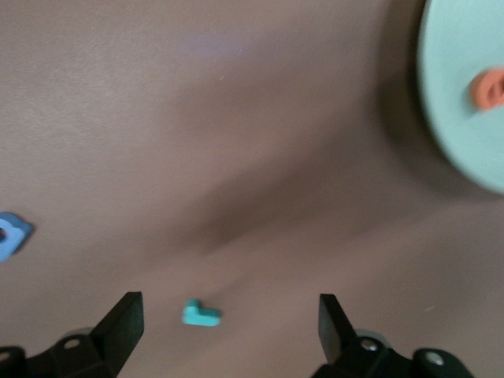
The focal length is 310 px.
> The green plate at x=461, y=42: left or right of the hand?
right
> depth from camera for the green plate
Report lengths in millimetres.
approx. 186 millimeters
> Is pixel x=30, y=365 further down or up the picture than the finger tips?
down
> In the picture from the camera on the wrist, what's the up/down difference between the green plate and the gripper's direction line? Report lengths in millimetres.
147 millimeters up
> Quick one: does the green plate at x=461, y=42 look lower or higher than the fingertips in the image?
higher
